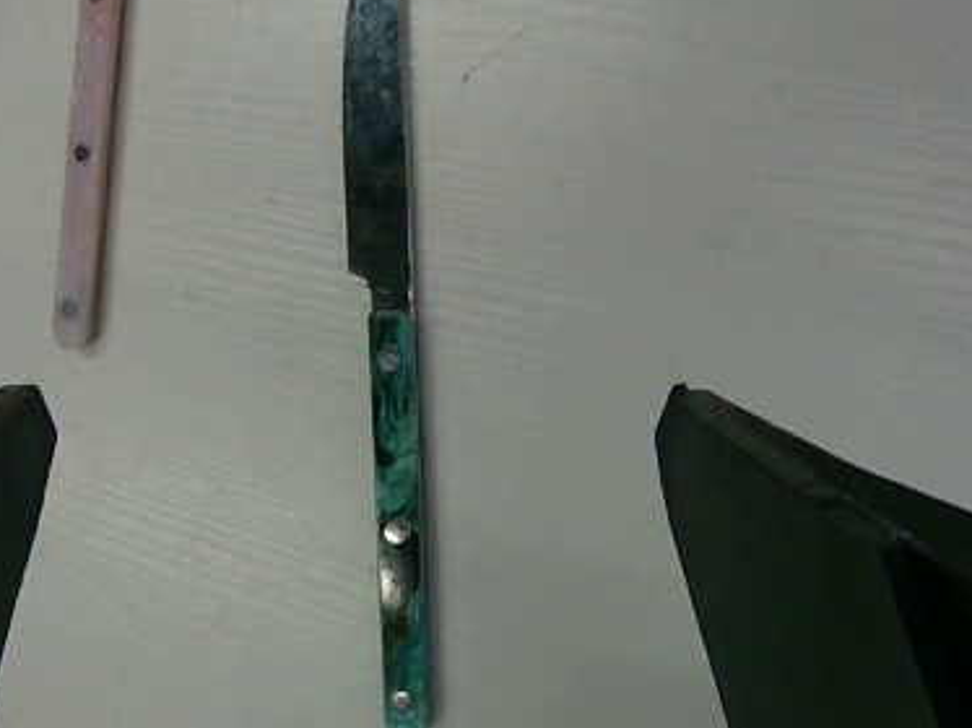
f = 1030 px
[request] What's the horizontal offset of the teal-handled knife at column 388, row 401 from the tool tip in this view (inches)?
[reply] In the left-right direction, the teal-handled knife at column 388, row 401 is displaced from the claw by 0.4 in to the right.
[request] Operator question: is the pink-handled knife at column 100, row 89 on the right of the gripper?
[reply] Nope.
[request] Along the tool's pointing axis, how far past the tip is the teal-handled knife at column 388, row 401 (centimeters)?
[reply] The forward offset of the teal-handled knife at column 388, row 401 from the gripper's fingertips along the gripper's pointing direction is 6.7 cm.
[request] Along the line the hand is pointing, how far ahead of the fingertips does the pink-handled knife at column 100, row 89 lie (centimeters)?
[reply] The forward offset of the pink-handled knife at column 100, row 89 from the gripper's fingertips along the gripper's pointing direction is 14.9 cm.
